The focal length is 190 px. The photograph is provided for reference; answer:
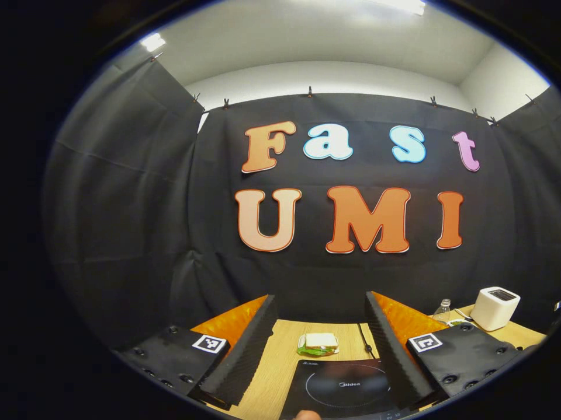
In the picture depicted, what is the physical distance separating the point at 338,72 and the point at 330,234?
1.46 metres

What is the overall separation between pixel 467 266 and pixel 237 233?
1.24 meters

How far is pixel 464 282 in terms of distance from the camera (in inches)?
21.00

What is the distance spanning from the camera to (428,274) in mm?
626

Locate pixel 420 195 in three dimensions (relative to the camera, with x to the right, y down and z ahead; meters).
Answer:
(0.636, -0.079, 0.680)

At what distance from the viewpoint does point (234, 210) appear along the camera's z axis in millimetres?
949

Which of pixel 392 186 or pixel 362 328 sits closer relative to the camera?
pixel 362 328

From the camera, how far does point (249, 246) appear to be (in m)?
0.88

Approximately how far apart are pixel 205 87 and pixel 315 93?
1.14 metres

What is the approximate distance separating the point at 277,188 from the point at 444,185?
84.2 centimetres

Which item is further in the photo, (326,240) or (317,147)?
(317,147)

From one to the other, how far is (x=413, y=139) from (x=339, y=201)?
1.878 ft

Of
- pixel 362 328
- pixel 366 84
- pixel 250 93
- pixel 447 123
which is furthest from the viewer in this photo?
pixel 250 93

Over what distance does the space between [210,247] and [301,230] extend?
20.20 inches

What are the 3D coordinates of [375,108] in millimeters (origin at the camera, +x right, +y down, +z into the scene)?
(520, -687, 838)

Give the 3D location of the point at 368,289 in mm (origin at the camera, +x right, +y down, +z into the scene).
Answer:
(380, 411, 704)

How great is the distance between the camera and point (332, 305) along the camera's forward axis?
73.7 cm

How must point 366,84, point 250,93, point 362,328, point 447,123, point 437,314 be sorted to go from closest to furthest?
1. point 437,314
2. point 362,328
3. point 447,123
4. point 366,84
5. point 250,93

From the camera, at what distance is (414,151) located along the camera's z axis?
0.72 m

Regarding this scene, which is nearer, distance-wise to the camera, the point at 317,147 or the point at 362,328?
the point at 362,328

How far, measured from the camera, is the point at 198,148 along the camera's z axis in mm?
1110

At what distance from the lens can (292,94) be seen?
3.416 ft

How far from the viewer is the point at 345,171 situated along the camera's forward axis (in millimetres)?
811
